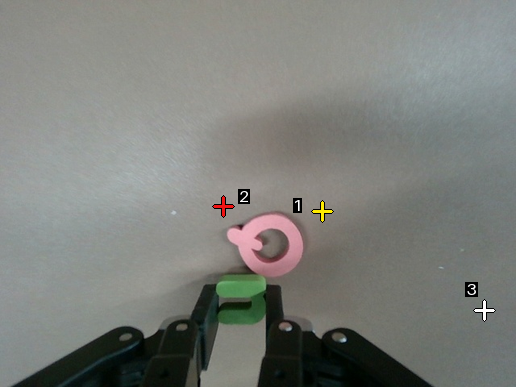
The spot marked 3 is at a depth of 168 mm.
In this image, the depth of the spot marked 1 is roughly 162 mm.
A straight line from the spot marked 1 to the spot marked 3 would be 104 mm long.
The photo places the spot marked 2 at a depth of 162 mm.
